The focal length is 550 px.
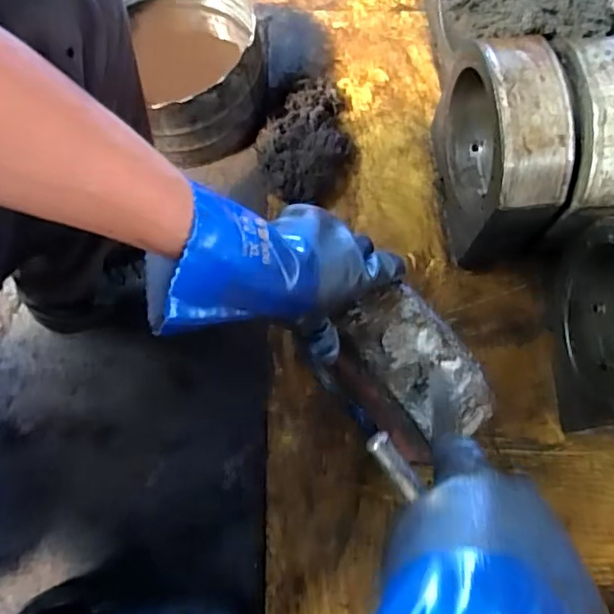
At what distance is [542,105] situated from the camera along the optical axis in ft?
1.850

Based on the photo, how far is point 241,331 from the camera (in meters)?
0.742

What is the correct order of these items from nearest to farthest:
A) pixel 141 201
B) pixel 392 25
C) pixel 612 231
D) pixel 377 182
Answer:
1. pixel 141 201
2. pixel 612 231
3. pixel 377 182
4. pixel 392 25

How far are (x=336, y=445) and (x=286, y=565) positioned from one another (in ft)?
0.494

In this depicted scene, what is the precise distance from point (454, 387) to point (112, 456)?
0.454m

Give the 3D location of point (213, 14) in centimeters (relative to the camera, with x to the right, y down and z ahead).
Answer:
(-14.5, -45.8, 86.3)

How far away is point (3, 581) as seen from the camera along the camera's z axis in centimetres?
69.4

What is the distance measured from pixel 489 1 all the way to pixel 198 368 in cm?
57.1

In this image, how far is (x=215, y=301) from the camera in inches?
14.99

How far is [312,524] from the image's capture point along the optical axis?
0.688 meters

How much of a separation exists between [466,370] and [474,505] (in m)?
0.269

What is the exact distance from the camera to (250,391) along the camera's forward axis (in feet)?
2.399

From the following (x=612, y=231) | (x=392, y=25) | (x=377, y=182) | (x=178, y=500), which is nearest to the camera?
(x=612, y=231)

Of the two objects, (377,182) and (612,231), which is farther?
(377,182)

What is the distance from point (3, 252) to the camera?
450 mm

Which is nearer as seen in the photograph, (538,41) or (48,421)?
(538,41)

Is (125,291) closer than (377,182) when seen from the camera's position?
Yes

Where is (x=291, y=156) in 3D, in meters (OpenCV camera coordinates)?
(-0.021, -0.212, 0.776)

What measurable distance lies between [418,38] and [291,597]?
841 mm

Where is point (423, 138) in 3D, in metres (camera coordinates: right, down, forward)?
(0.180, -0.260, 0.838)

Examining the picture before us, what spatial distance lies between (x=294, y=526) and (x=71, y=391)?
0.333m

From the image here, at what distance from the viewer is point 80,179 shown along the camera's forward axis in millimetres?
315

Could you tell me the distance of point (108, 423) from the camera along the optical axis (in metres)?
0.730
